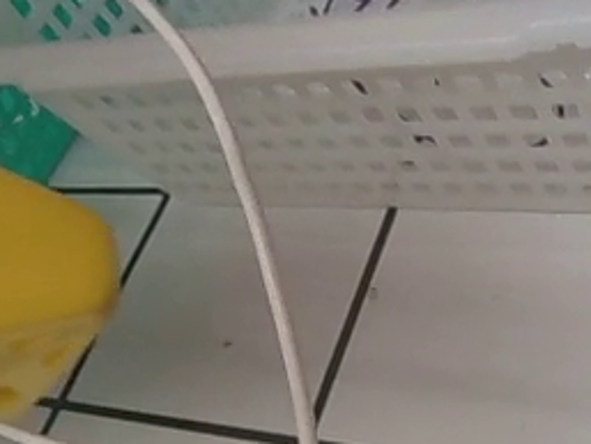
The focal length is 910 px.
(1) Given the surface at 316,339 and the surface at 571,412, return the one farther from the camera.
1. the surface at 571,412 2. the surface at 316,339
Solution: 2
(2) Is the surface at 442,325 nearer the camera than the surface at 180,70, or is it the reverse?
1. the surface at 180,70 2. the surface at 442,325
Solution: 1
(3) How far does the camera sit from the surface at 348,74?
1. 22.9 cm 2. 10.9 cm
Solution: 1
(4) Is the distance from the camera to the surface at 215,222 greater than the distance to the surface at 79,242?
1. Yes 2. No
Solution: 1
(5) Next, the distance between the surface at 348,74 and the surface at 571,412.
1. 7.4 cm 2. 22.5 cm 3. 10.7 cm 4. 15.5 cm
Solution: 3
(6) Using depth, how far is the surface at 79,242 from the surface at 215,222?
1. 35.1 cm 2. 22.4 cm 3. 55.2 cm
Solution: 2
